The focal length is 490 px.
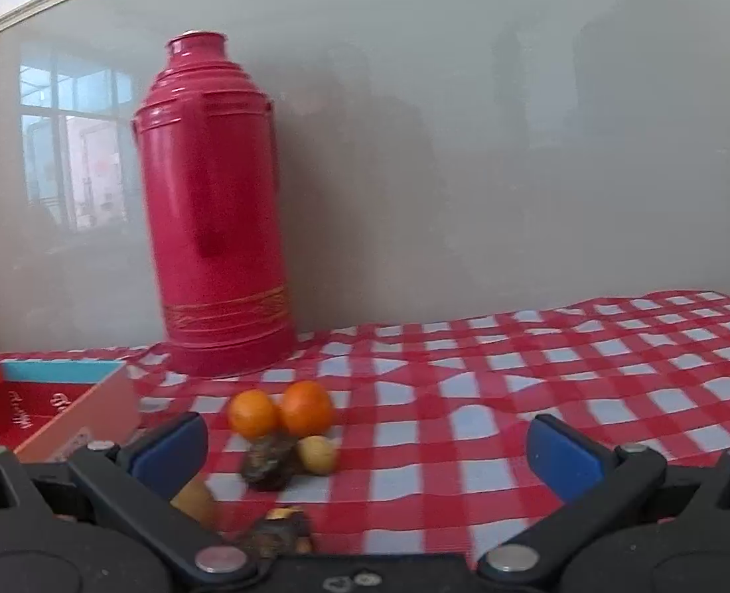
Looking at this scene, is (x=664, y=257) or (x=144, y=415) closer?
(x=144, y=415)

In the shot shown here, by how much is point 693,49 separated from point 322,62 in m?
0.480

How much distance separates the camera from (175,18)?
50.8 cm

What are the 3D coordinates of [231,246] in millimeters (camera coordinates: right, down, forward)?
(-119, -45, 430)

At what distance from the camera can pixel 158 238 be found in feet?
1.437

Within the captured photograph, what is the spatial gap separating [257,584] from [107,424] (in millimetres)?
313

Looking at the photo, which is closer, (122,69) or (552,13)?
(552,13)

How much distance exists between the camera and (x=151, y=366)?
0.479m

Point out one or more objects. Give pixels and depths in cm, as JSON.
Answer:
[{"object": "small yellow fruit", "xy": [318, 453], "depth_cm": 27.5}, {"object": "dark fruit", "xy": [270, 461], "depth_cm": 26.0}]

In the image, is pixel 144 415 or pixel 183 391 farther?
pixel 183 391

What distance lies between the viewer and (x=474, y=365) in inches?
16.16

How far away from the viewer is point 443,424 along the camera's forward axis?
322 millimetres

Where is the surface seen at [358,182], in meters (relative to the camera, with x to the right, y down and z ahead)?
(-0.007, -0.127, 0.545)

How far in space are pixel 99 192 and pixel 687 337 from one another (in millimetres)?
689

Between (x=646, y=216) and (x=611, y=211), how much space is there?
0.050 meters

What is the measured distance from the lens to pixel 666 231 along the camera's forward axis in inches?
21.08

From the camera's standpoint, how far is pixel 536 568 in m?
0.053

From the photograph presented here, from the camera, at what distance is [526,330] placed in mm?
479
